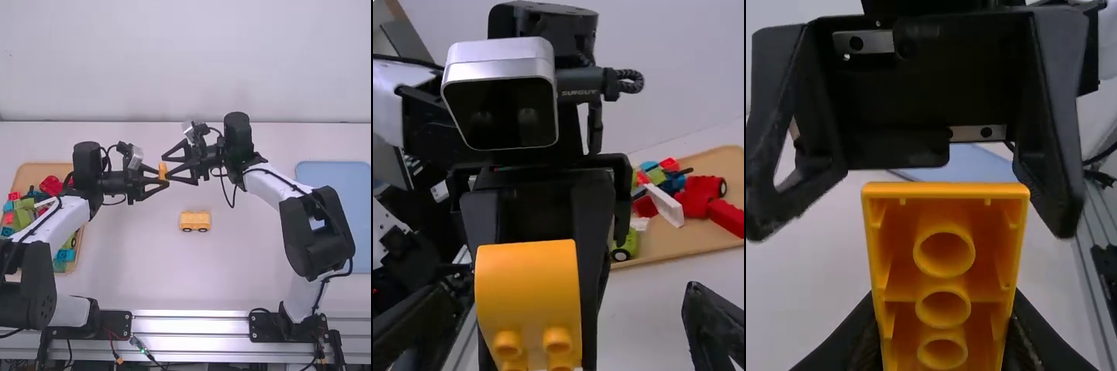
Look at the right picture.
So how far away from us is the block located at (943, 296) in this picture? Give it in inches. 3.2 inches
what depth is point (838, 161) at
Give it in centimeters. 14.2 centimeters
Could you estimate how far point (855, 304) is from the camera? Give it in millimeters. 343 millimeters
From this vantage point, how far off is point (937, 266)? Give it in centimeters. 7.2 centimeters
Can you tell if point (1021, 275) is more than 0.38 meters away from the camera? yes
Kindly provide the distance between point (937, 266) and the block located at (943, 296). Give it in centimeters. 1.4 centimeters
